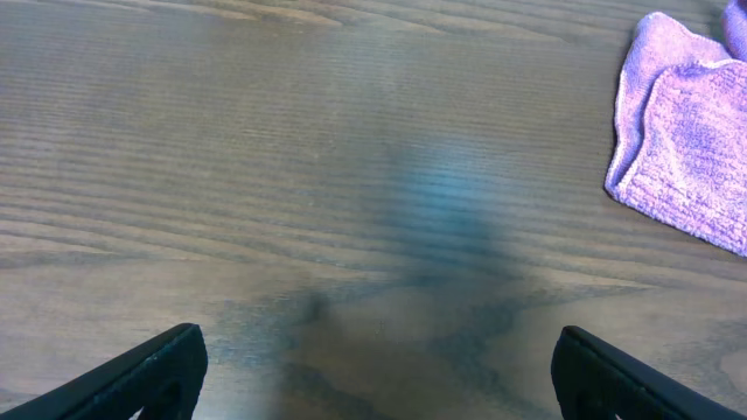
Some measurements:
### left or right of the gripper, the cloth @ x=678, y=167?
right

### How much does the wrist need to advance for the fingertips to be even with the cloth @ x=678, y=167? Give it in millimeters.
140 mm

